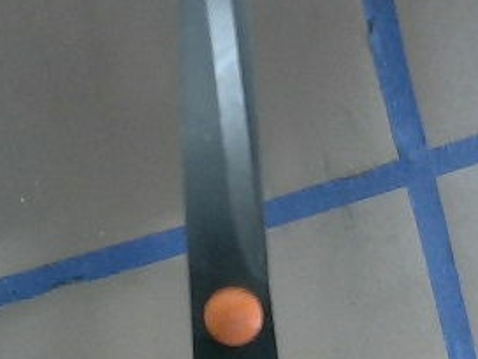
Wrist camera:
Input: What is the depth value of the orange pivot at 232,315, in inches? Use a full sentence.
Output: From the lens, the orange pivot at 232,315 is about 5.6 in away.
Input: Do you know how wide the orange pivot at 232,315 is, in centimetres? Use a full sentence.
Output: The estimated width of the orange pivot at 232,315 is 1.1 cm.
